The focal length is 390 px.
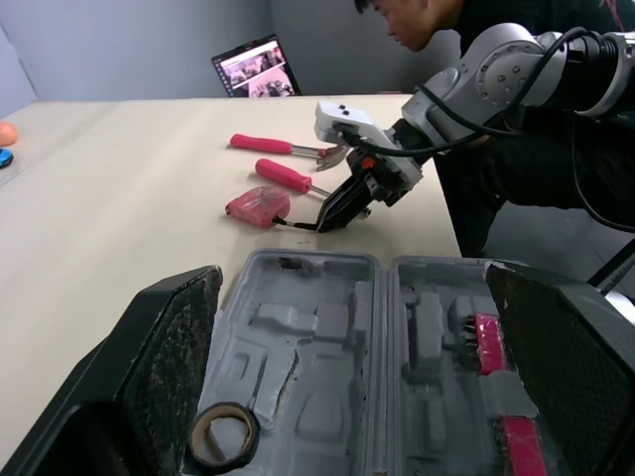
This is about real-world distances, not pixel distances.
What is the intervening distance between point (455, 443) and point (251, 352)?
14.1cm

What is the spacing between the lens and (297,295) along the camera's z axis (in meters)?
0.318

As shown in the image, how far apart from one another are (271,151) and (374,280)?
11.77 inches

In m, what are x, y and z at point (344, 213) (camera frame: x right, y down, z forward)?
(0.024, -0.025, 0.386)

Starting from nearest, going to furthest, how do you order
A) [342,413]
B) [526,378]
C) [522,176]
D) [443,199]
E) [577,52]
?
[526,378] → [342,413] → [577,52] → [443,199] → [522,176]

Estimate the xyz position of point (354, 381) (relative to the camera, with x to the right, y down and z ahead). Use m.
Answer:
(0.022, 0.092, 0.253)

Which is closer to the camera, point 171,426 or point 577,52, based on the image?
point 171,426

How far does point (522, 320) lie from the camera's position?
0.282ft

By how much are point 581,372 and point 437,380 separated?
0.658ft

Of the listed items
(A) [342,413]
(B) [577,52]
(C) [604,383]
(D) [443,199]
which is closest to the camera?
(C) [604,383]

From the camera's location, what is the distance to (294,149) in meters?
0.537

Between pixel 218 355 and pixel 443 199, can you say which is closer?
pixel 218 355

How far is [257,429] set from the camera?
22.9cm

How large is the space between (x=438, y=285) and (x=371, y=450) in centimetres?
14.8

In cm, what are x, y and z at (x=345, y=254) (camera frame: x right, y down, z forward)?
(2.2, 1.3, 34.2)

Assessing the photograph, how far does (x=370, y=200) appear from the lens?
0.379 metres

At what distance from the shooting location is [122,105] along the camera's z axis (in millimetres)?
740

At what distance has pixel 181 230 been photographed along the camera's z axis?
1.343 feet

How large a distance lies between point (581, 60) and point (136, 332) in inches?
13.90

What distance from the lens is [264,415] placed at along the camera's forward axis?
0.236 meters

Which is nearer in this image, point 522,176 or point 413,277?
point 413,277

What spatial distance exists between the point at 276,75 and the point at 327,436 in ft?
3.576

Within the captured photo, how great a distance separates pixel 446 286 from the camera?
12.48 inches
